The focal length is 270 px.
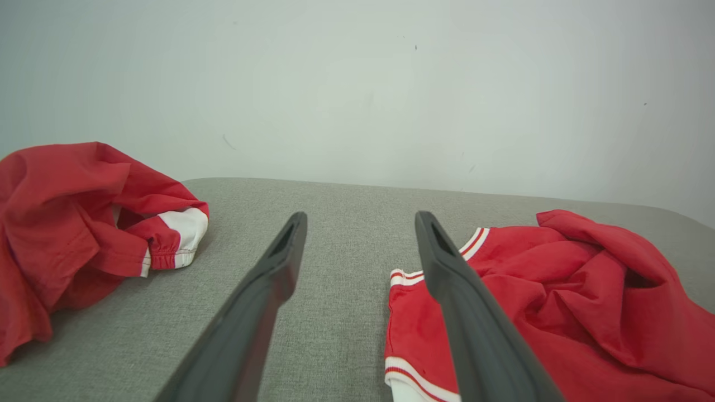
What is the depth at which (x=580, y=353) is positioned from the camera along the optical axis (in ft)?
0.601

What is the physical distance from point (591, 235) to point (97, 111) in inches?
33.29

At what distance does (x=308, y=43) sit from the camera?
514 millimetres

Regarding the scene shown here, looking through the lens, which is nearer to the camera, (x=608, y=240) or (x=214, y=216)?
(x=608, y=240)

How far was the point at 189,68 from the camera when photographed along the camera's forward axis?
524 millimetres

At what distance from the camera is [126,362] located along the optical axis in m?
0.177

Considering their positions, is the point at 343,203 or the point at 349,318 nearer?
the point at 349,318

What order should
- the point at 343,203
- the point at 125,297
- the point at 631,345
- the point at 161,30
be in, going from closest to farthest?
the point at 631,345, the point at 125,297, the point at 343,203, the point at 161,30

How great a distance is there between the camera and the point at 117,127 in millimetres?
562

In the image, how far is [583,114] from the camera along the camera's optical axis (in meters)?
0.576

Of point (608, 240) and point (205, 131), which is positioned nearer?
point (608, 240)

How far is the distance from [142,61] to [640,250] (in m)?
0.781

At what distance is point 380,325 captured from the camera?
8.34 inches

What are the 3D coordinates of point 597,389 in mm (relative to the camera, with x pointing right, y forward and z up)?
(160, 166, -129)

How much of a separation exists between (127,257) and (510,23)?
680mm

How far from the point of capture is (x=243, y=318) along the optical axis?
0.064 metres

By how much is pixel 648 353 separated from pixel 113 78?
84.6 centimetres

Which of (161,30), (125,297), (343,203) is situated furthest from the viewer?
(161,30)

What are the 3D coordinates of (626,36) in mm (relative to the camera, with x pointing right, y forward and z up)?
(557, 516, 322)

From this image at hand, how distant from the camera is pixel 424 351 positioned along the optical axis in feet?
0.621

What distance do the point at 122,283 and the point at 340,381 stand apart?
208 millimetres

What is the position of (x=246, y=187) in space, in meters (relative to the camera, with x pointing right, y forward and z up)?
(-0.166, 0.420, 0.008)

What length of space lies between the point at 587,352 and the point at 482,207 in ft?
0.792
